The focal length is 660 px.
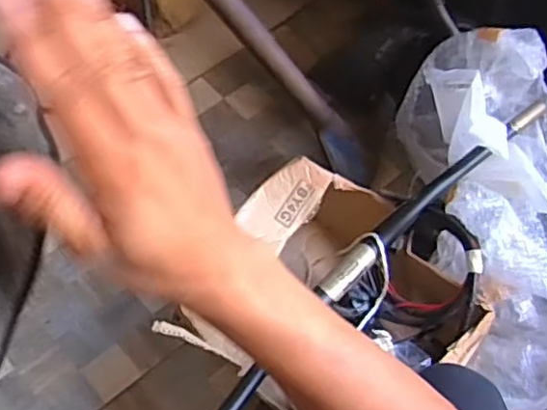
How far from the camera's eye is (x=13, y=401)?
1011 millimetres

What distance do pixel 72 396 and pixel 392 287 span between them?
0.49 meters

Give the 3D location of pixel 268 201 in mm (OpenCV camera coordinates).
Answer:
(-2, -4, 930)

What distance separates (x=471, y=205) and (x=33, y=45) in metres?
0.66

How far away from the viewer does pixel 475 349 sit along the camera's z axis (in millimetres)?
938

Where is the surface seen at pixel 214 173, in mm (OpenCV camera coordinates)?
(-32, -17, 402)

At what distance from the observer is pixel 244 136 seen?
121.7 cm

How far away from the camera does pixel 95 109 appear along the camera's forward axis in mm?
335

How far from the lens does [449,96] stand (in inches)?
35.88

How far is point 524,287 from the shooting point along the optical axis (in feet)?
2.88

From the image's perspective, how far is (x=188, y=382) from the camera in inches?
38.12

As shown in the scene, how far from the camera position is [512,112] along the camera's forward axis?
946 mm

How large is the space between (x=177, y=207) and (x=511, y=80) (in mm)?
692

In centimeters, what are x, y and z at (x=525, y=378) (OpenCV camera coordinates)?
(36.0, 24.8, 87.9)

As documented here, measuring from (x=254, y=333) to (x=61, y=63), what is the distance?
171 millimetres

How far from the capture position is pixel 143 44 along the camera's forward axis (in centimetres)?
38.2

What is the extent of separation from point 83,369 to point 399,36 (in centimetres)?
70.1
